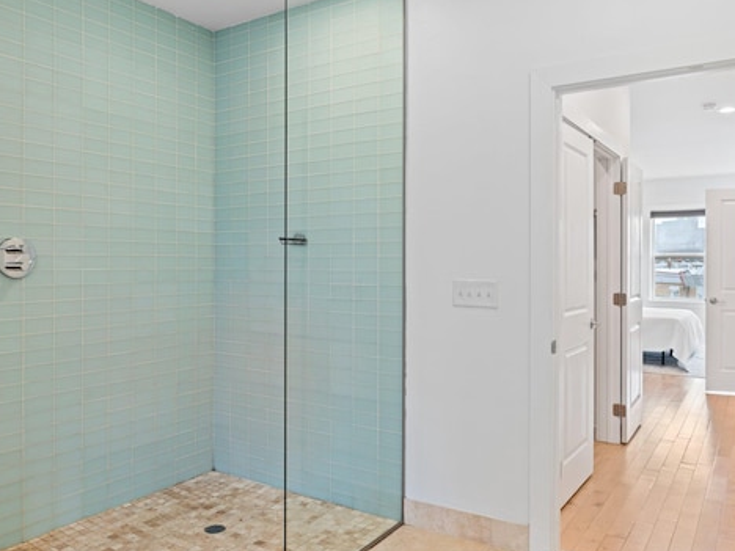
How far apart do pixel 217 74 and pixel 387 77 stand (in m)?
1.36

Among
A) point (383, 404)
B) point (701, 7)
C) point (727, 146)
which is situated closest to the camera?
point (701, 7)

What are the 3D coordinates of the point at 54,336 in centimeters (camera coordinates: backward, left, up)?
(-285, 147, -29)

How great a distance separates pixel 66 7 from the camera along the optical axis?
287 cm

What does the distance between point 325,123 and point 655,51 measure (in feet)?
4.25

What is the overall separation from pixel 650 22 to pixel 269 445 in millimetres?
2718

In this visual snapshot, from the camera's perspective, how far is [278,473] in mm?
3359

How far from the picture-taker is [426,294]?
289 cm

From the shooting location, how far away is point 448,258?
2820 mm

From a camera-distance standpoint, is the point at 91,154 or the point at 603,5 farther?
the point at 91,154

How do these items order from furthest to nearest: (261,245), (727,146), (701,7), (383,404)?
(727,146)
(261,245)
(383,404)
(701,7)

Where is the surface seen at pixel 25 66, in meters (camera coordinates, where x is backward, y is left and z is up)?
(-2.71, 1.53, 0.94)

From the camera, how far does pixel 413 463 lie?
2925mm

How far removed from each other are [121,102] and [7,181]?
0.77m

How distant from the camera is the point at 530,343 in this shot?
2.63 meters

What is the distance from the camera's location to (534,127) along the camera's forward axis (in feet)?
8.52

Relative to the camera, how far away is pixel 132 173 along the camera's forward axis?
3.22 metres

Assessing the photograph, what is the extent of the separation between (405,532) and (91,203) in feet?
7.18

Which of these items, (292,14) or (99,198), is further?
(99,198)

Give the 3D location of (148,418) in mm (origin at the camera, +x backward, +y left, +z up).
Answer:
(-3322, 1189, -775)

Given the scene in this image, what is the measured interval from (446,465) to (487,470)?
0.19 metres

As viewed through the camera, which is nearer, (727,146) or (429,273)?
(429,273)

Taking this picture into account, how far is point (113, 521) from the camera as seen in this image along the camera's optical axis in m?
2.98
